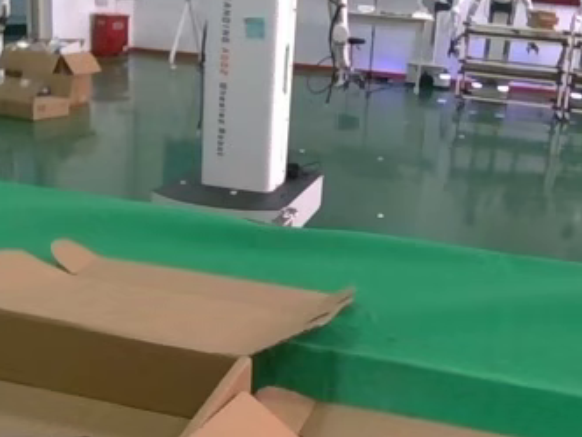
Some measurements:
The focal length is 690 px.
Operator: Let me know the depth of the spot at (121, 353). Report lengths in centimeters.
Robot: Approximately 47.8 cm.
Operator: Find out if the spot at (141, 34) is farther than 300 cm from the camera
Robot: yes
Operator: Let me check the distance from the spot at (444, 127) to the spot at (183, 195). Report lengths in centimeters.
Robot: About 303.8 cm, straight-line.
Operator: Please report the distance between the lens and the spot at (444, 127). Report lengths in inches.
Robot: It's about 202.9 in away.
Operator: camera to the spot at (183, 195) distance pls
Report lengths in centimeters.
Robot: 262.6 cm from the camera.
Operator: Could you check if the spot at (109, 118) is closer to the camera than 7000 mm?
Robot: yes
